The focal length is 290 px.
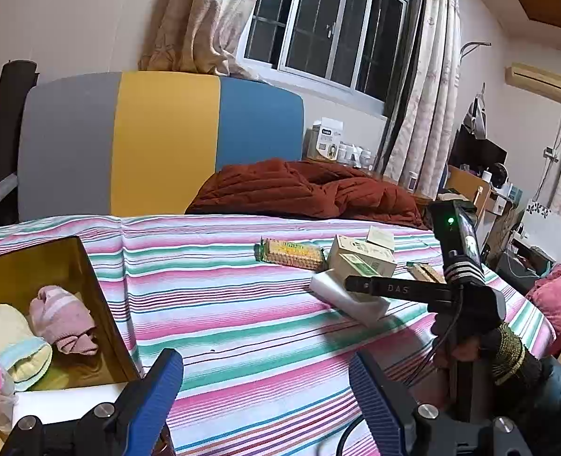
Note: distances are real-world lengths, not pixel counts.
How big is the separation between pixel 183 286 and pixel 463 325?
0.285m

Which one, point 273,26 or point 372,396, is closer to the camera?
point 372,396

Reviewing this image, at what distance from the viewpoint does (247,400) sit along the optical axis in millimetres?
186

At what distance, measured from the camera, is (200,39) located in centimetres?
86.8

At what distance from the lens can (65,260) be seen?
0.259 meters

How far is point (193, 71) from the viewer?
0.982 m

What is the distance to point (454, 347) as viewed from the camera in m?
0.210

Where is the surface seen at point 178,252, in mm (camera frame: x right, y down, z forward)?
(-139, 31, 375)

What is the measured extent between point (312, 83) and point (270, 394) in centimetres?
157.1

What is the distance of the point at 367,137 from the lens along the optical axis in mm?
1675

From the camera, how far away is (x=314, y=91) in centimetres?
145.3

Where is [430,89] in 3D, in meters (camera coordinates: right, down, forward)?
(0.933, -0.908, 1.494)

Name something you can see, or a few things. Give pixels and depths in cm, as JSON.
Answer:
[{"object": "gold tray", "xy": [102, 302], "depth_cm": 17.9}]

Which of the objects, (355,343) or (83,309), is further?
(355,343)

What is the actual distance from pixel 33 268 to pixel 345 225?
591 mm

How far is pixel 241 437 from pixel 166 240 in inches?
12.24

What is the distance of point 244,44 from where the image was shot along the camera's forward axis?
1.246 meters

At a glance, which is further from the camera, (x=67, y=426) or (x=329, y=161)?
(x=329, y=161)
